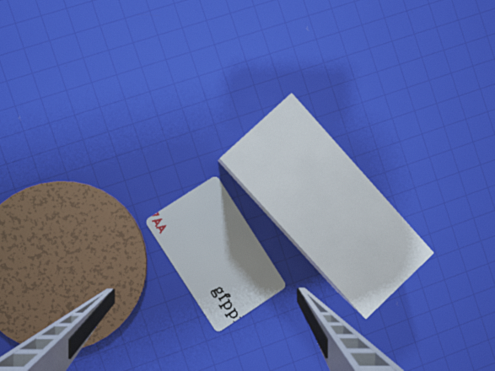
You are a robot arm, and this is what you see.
Looking at the fingertips, which is closer: the block or the card?
Answer:
the card
How does the arm need to move the fingertips, in the gripper frame, to reach the coaster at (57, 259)?
Answer:
left by 93 millimetres, then up by 6 millimetres, then forward by 35 millimetres
Report fingertip-to-point (422, 168) range.
Answer:
164 millimetres
How far sideways, vertically and forward or back is point (454, 110) from the tool tip?
Answer:
right by 165 millimetres, then up by 100 millimetres, then forward by 57 millimetres
